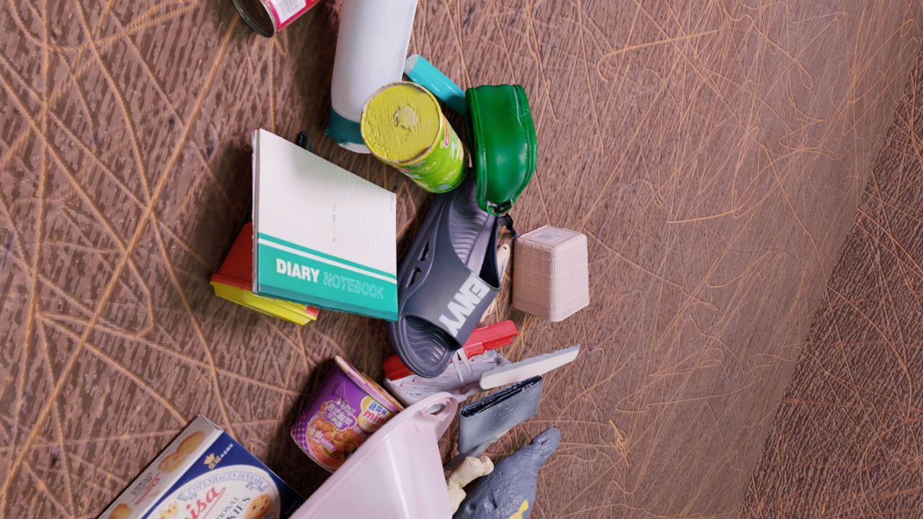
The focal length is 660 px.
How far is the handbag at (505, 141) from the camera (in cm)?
76.6
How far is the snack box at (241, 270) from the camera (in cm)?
63.6
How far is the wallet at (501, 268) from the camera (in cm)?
88.5
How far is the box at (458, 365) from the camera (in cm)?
87.1
